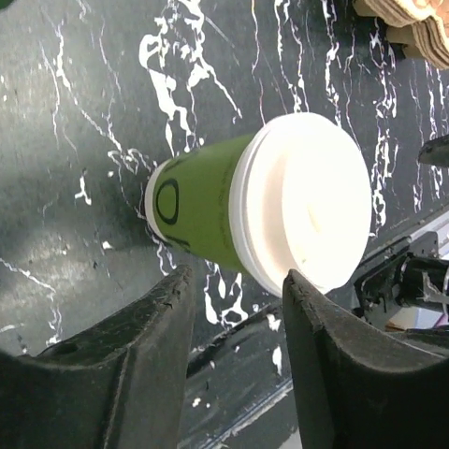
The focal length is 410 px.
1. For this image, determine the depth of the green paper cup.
7 in.
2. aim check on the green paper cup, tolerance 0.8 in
Yes.
